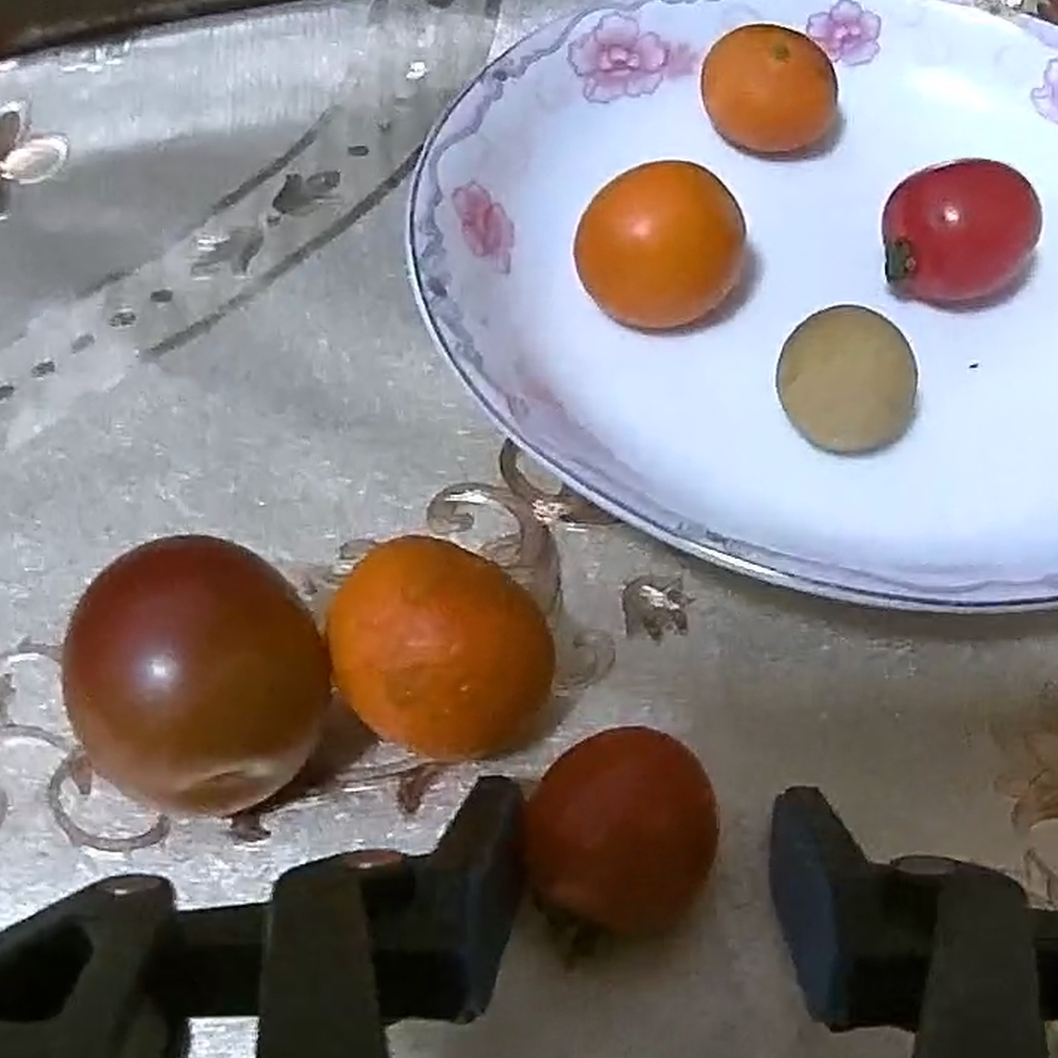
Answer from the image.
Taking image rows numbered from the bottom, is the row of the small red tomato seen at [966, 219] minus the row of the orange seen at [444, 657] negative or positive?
Positive
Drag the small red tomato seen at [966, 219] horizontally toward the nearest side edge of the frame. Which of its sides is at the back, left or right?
Left
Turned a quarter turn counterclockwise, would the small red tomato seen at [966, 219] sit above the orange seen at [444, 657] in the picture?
Yes
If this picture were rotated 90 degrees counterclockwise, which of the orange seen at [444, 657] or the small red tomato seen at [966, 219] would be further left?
The small red tomato
